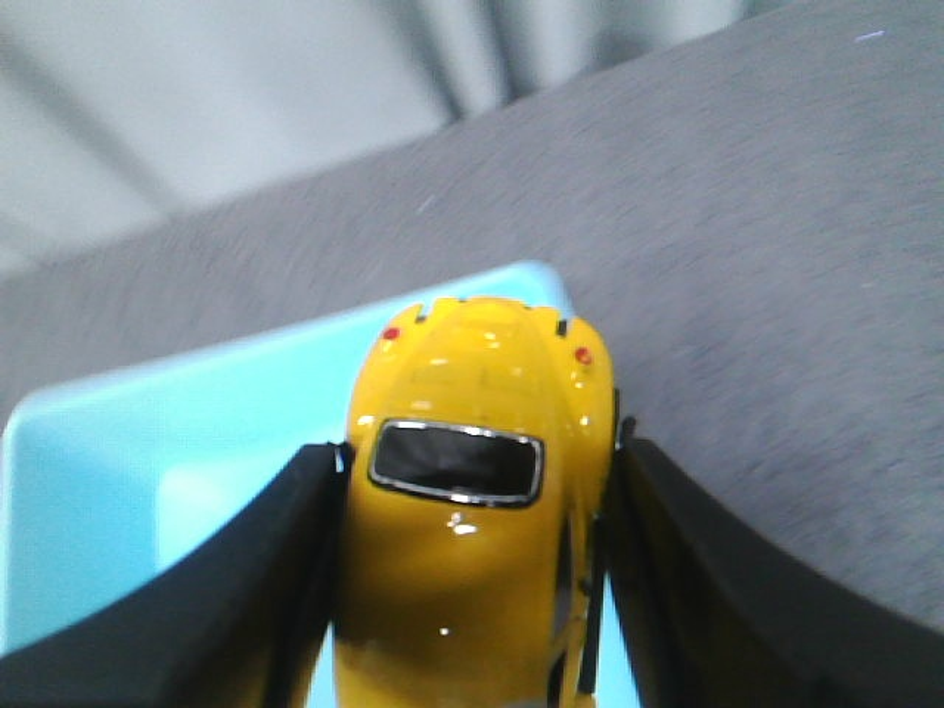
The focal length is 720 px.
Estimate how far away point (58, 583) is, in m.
0.29
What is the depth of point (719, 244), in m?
0.41
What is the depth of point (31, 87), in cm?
37.1
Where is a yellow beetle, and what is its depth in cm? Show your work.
Location: (483, 413)
Endpoints: (349, 498), (595, 514)
Size in the image = sqrt((595 - 349)^2 + (514 - 498)^2) = 247 px
Physical size ≈ 3.9 cm
Distance from the camera = focal length * physical size / size in the image = 720 * 3.9 / 247 = 11.4 cm
